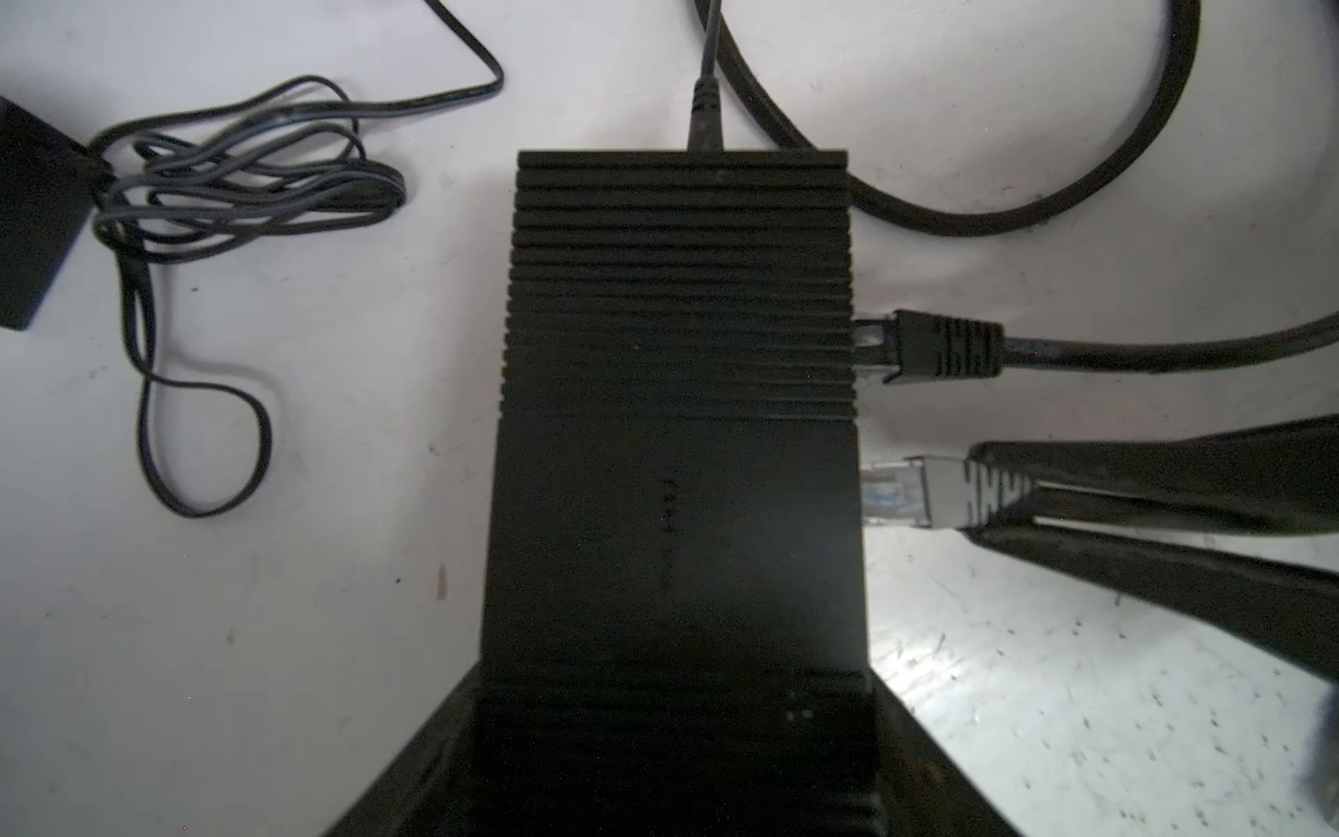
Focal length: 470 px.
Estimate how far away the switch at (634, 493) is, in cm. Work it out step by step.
True size ≈ 6.6 cm
Edges: (492, 493), (859, 493)
Apparent size = 859 - 492 = 367 px
Distance = focal length * true size / apparent size = 470 * 6.6 / 367 = 8.5 cm
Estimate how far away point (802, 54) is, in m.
0.155
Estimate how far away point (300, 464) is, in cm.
12.4
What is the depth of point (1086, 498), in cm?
8.8
